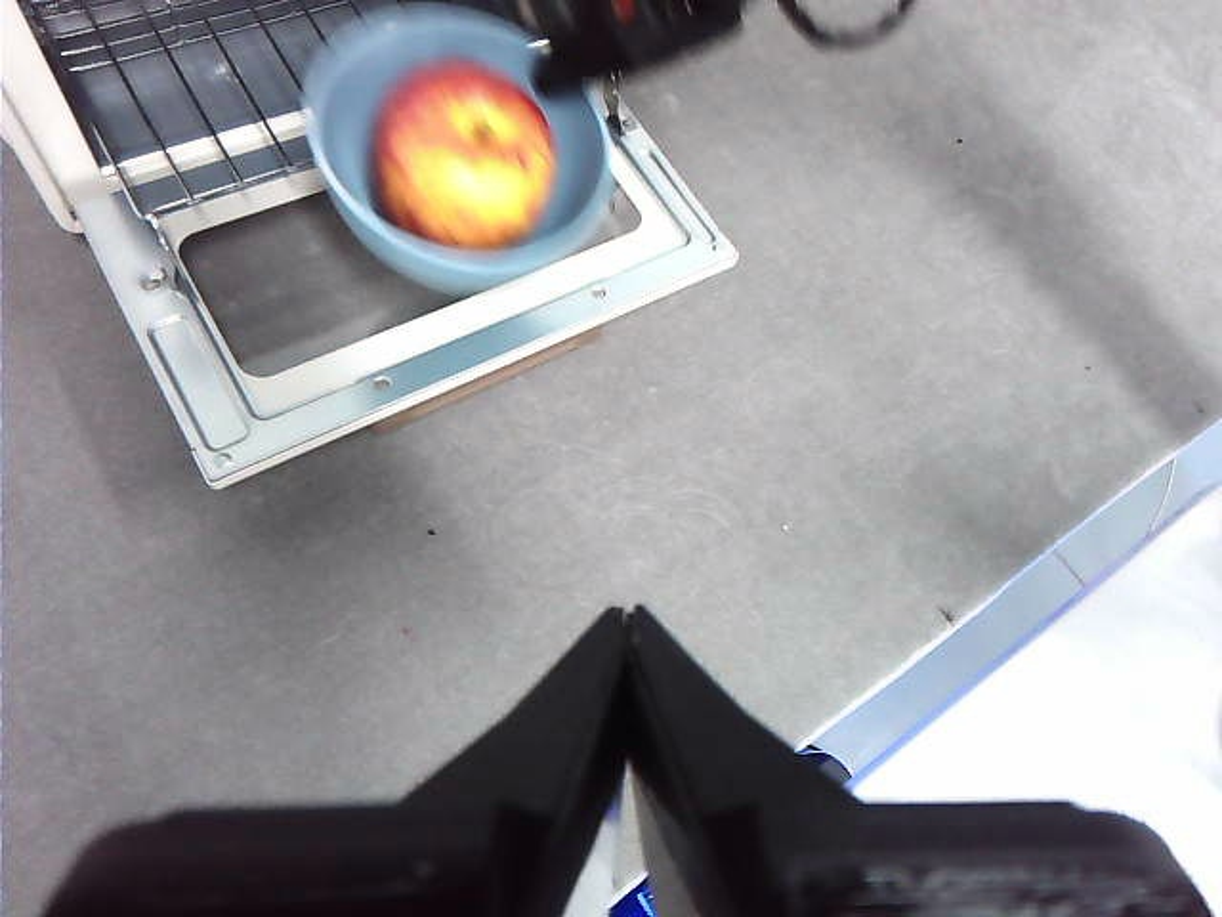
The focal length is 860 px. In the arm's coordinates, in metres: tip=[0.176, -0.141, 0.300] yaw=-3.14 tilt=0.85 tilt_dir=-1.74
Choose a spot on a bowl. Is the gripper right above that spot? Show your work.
Bowl: pixel (346, 144)
Going straight down, the gripper lands at: (506, 827)
Gap right in the image ~ -0.097 m
Gap up in the image ~ 0.284 m
Image right, in the arm's axes = (cos(yaw), sin(yaw)) = (cos(-3.14), sin(-3.14)) = (-1.000, -0.002)
Image up, in the arm's axes = (-sin(yaw), cos(yaw)) = (0.002, -1.000)
Move = gap right * image right + gap up * image up = -0.097 * (-1.000, -0.002) + 0.284 * (0.002, -1.000) = (0.098, -0.284) m
Target = tip + move = (0.176, -0.141) + (0.098, -0.284) = (0.274, -0.425) m
Length of the move = sqrt(0.098**2 + (-0.284)**2) = 0.300 m
Lined up (within 0.02 m)? 0.300 >= 0.02, so no
